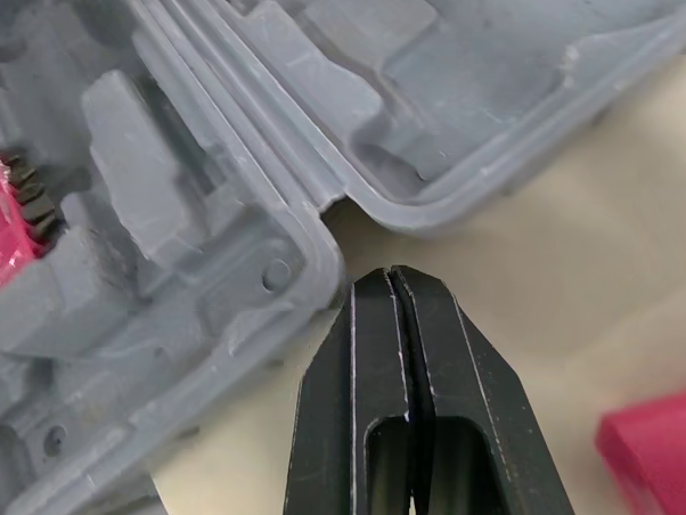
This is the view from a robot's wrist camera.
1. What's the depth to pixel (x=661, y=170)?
about 0.090 m
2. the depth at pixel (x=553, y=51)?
about 0.098 m
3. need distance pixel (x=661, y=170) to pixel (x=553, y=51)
about 0.034 m
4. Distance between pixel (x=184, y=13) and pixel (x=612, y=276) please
about 0.129 m
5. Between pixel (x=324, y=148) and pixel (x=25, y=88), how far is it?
about 0.118 m
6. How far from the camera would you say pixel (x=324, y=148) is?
about 0.099 m
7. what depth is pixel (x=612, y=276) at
about 0.089 m
